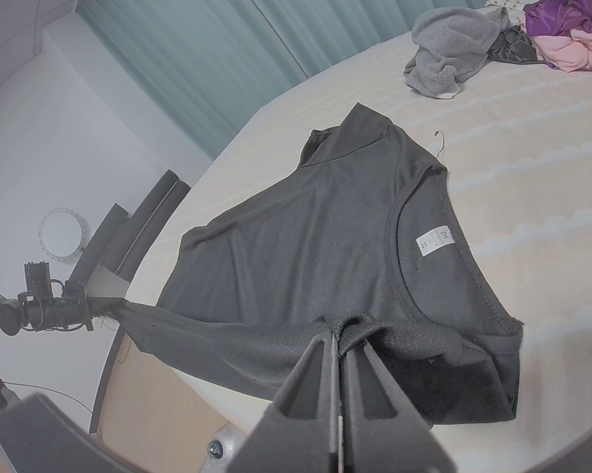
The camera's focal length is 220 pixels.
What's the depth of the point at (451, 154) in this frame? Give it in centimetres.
about 20.4 centimetres
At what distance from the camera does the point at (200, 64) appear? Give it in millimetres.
about 1569 millimetres
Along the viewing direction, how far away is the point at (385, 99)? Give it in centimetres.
about 37.6 centimetres
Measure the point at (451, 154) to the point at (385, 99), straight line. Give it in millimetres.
about 255 millimetres
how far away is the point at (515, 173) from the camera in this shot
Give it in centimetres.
about 13.9 centimetres
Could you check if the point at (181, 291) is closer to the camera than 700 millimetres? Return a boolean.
true
